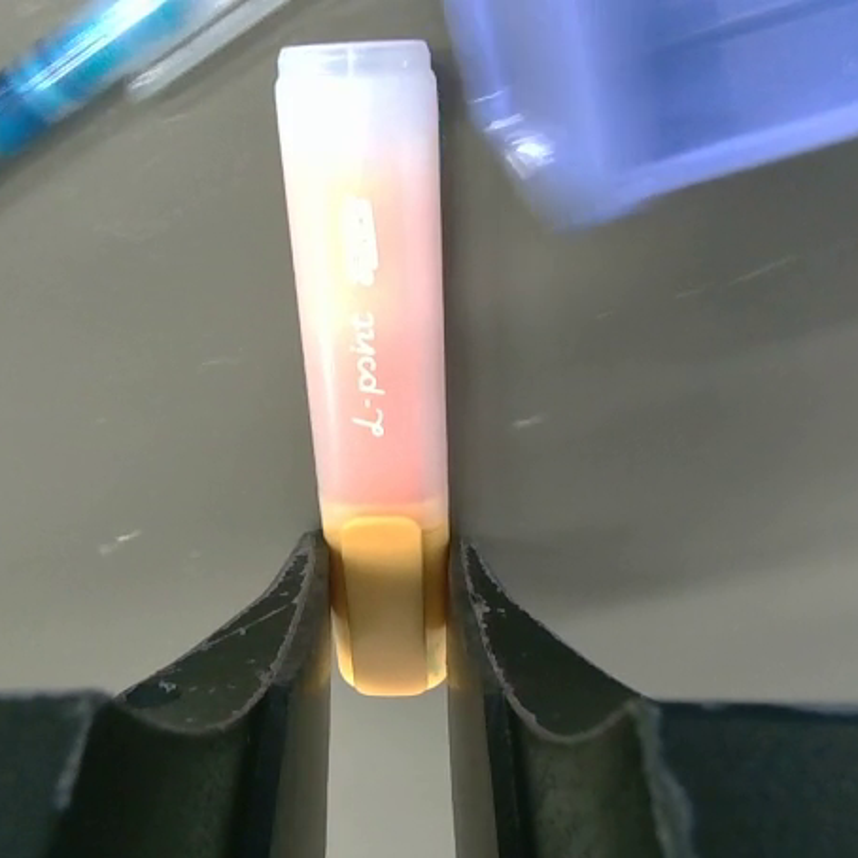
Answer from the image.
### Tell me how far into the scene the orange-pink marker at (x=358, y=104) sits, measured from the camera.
Approximately 0.104 metres.

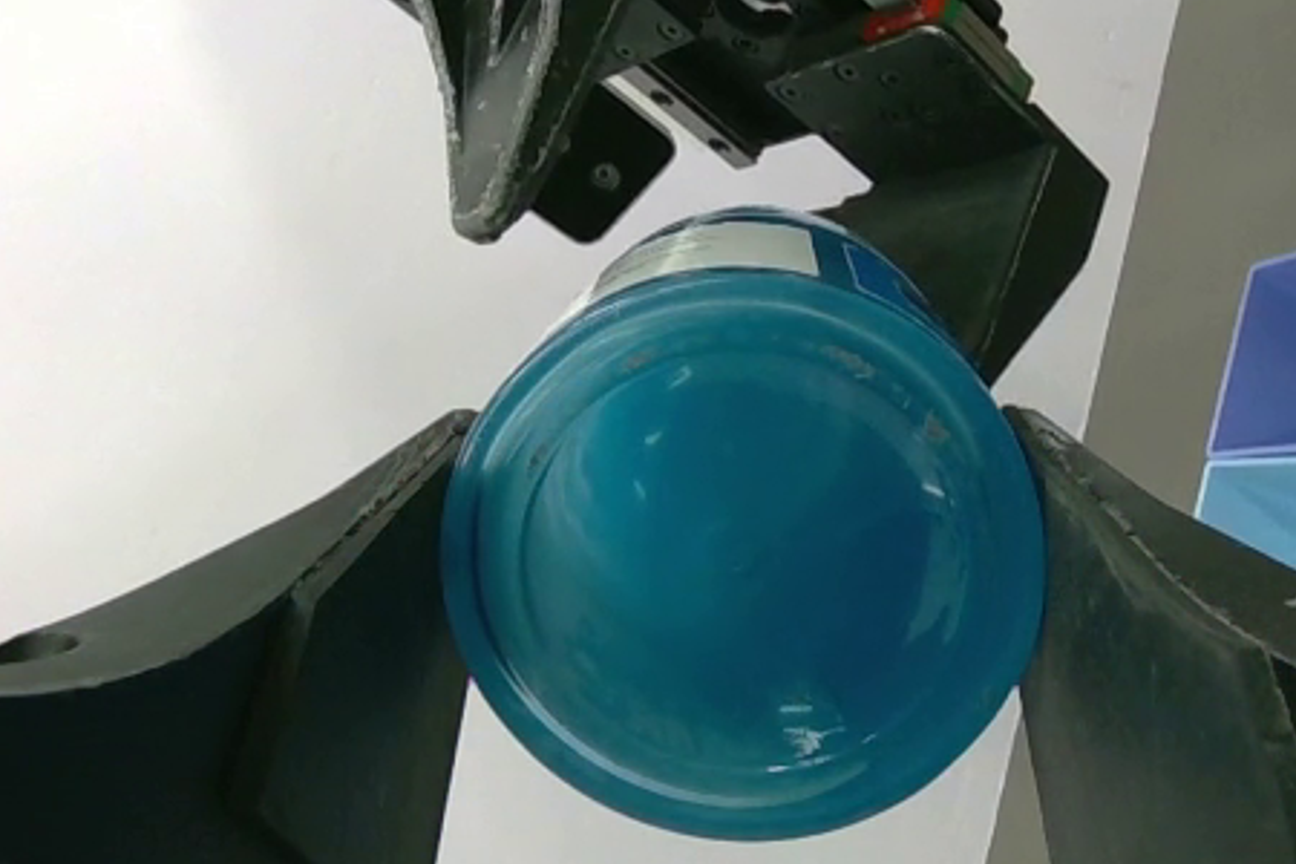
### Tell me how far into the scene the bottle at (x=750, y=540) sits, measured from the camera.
Approximately 0.118 metres.

